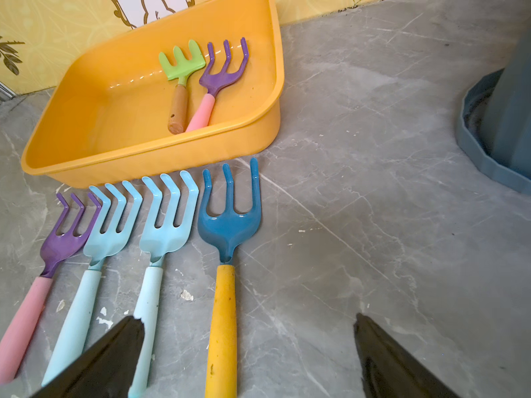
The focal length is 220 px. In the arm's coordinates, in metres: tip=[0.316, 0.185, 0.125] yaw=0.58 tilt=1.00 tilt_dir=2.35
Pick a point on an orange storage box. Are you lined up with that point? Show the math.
Orange storage box: at (100, 138)
Going straight down, the gripper lands at: (280, 330)
Gap right in the picture ≈ -0.283 m
Gap up in the picture ≈ 0.268 m
Picture right, in the arm's axes = (cos(yaw), sin(yaw)) = (cos(0.58), sin(0.58)) = (0.836, 0.548)
Picture up, in the arm's axes = (-sin(yaw), cos(yaw)) = (-0.548, 0.836)
Move = gap right * picture right + gap up * picture up = -0.283 * (0.836, 0.548) + 0.268 * (-0.548, 0.836) = (-0.383, 0.069) m
Target = tip + move = (0.316, 0.185) + (-0.383, 0.069) = (-0.067, 0.254) m
Distance to move = sqrt((-0.383)^2 + 0.069^2) = 0.389 m
Lined up (within 0.02 m)? 0.389 >= 0.02, so no
